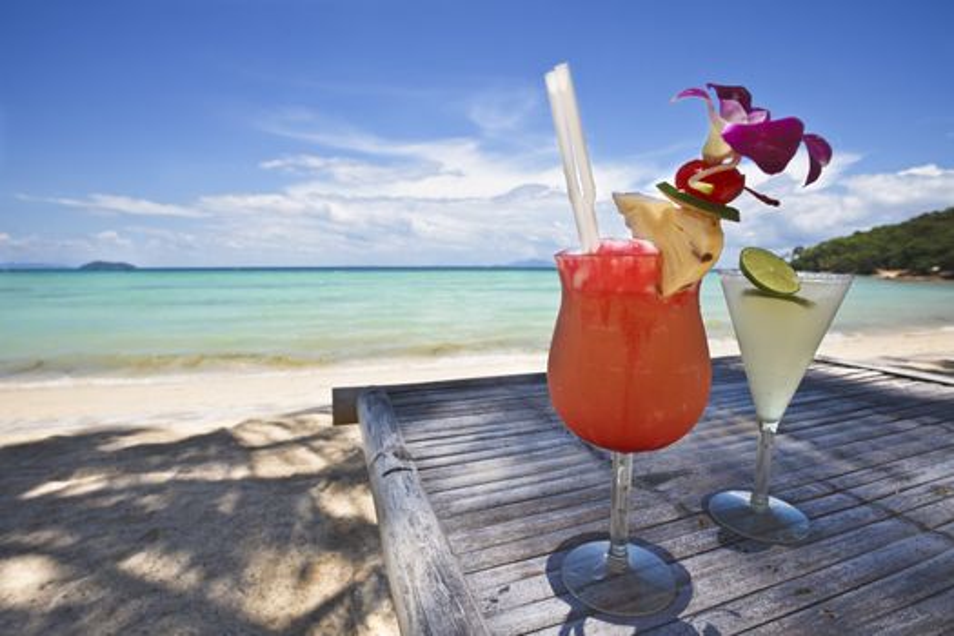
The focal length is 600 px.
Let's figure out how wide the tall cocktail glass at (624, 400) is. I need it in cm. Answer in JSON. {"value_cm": 8.4}
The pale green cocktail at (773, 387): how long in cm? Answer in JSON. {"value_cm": 17.4}
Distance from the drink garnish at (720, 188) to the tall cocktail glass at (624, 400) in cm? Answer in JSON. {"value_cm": 11.9}
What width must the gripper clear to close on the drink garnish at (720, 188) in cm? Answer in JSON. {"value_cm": 8.0}
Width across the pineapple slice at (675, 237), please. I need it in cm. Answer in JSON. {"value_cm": 4.4}
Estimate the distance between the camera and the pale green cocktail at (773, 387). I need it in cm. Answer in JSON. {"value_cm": 40.2}
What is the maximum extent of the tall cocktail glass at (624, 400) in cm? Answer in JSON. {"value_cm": 20.3}
